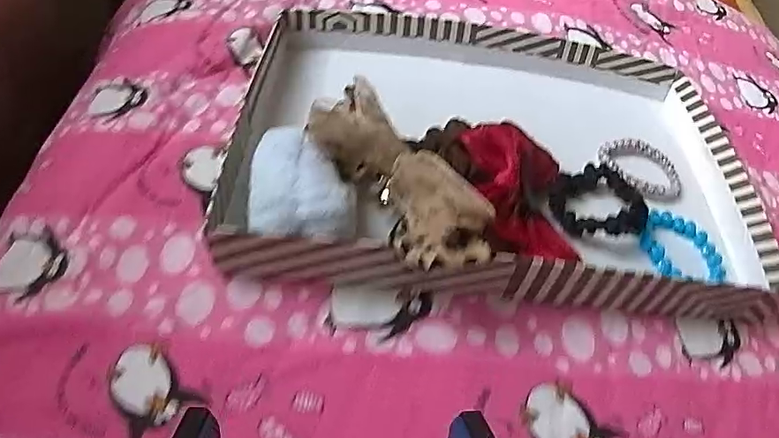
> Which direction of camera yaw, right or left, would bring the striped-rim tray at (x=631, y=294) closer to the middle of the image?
Right
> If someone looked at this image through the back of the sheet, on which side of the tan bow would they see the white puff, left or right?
Right
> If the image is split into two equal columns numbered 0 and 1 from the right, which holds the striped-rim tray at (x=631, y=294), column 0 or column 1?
Column 0
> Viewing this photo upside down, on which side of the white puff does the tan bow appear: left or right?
Left
